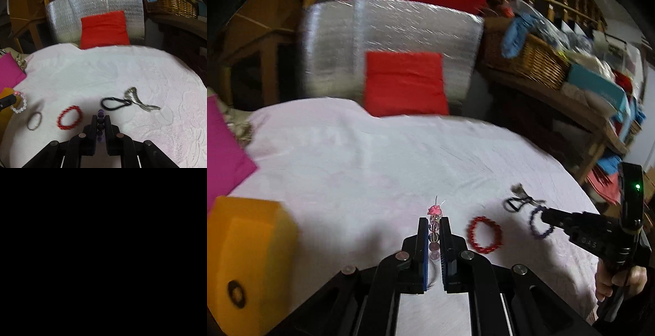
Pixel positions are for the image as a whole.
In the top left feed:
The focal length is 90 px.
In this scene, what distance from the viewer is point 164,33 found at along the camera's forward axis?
69.7 centimetres

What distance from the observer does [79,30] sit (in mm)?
829

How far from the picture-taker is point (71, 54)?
516mm

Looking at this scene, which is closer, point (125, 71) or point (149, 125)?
point (149, 125)

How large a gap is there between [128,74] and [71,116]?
7.98 inches

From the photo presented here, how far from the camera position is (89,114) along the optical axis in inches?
7.42

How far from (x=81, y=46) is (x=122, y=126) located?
27.53 inches

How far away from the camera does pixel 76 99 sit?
226 millimetres

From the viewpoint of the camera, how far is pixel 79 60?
433mm

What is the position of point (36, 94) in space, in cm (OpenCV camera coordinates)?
(-25.4, 3.2, 27.9)

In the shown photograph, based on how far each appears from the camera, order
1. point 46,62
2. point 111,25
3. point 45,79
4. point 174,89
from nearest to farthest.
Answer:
point 174,89 < point 45,79 < point 46,62 < point 111,25

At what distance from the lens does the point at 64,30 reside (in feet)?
2.72

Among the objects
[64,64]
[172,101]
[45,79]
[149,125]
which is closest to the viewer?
[149,125]

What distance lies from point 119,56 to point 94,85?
0.708 feet

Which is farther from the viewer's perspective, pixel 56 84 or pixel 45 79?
pixel 45 79

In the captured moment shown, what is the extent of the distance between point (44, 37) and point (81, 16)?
0.47m

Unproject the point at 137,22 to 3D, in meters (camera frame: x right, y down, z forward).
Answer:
(0.325, -0.593, 0.697)

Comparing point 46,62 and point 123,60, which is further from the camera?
point 46,62

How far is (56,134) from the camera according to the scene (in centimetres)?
15.7

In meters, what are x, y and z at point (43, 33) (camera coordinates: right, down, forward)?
(-0.649, -0.592, 0.753)

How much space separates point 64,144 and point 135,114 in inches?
6.03

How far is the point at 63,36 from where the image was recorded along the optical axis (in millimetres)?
882

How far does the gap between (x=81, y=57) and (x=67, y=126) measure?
0.37 meters
